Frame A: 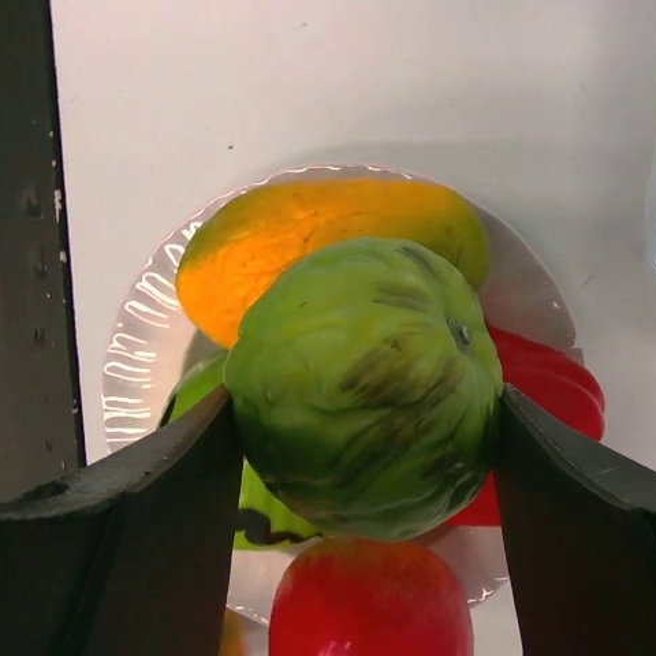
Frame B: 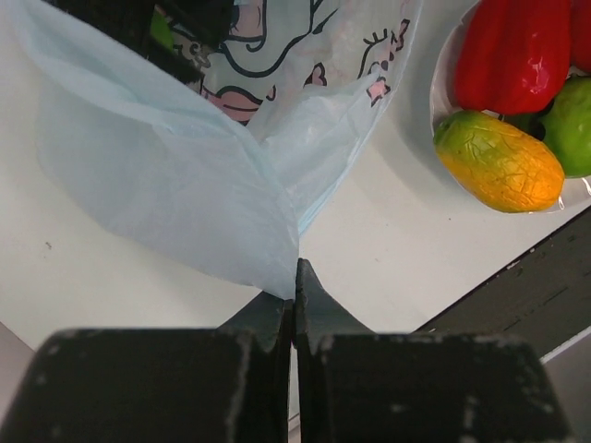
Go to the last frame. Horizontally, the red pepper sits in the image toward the right.
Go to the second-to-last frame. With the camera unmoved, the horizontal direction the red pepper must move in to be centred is left.
